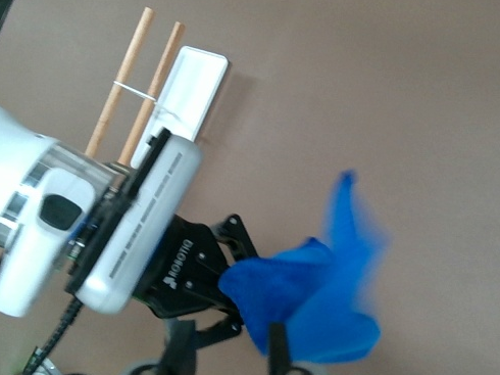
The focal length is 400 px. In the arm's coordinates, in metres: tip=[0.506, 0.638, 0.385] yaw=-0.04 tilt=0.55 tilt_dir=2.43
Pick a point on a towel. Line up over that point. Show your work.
Towel: at (313, 296)
Where the gripper would land: (379, 303)
Error right in the picture ≈ 0.020 m (measured parallel to the ground, though from here the point appears left of the landing spot)
Error up in the picture ≈ 0.018 m
Picture right, in the arm's axes = (cos(yaw), sin(yaw)) = (cos(-0.04), sin(-0.04)) = (0.999, -0.040)
Picture up, in the arm's axes = (-sin(yaw), cos(yaw)) = (0.040, 0.999)
Move = error right × picture right + error up × picture up = 0.020 × (0.999, -0.040) + 0.018 × (0.040, 0.999) = (0.021, 0.017) m
Goal = tip + move = (0.506, 0.638) + (0.021, 0.017) = (0.527, 0.655) m
Distance to move = √(0.021² + 0.017²) = 0.027 m
Lined up before the move (within 0.02 m)? 0.027 ≥ 0.02, so no
